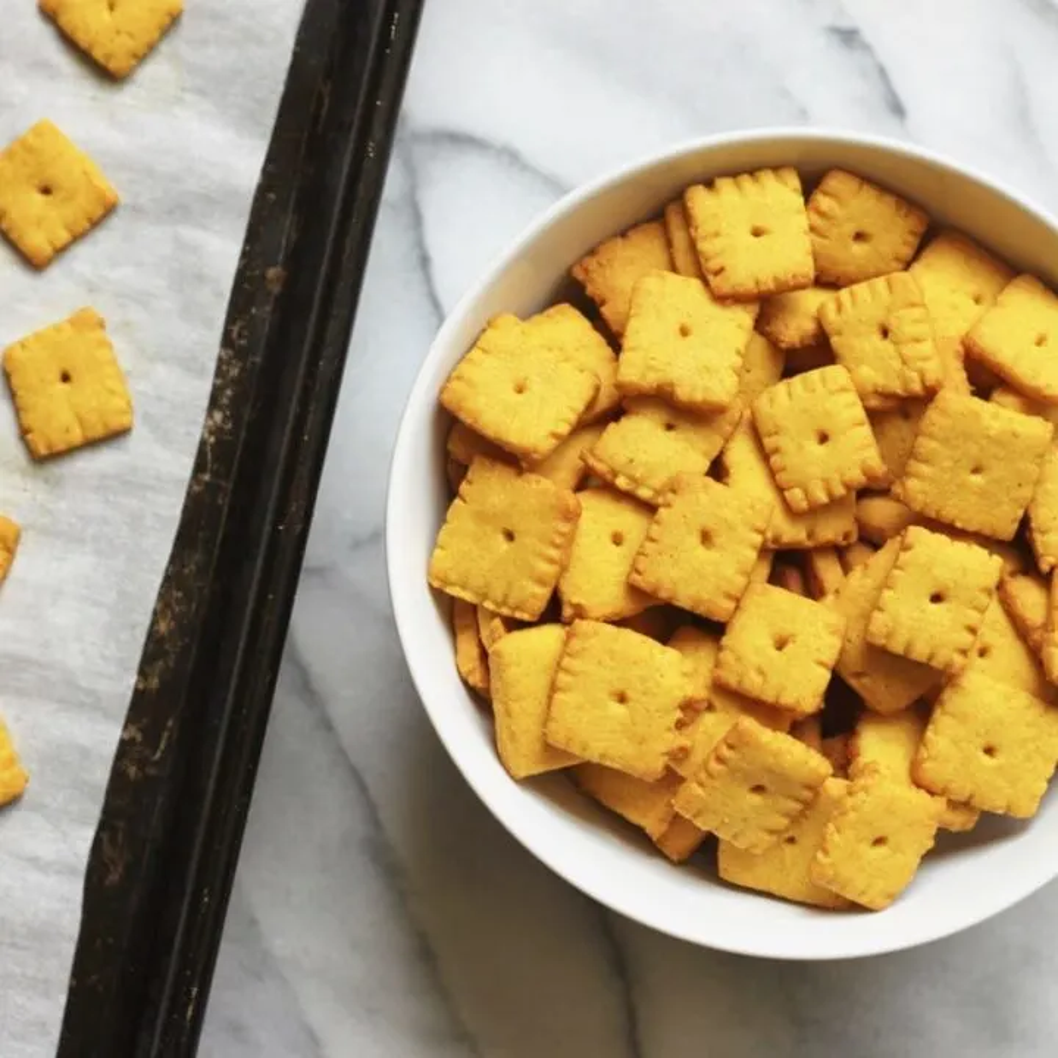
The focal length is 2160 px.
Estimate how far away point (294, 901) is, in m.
0.47
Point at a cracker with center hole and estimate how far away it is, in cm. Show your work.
Position in the image: (867, 659)
Edges: (857, 566), (892, 711)
Size in the image = √((892 - 857)² + (711 - 566)²) = 149 px
Real size ≈ 2.9 cm
Distance = focal length × real size / size in the image = 2160 × 2.9 / 149 = 42.0 cm
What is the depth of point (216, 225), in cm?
44.5
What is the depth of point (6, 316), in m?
0.45
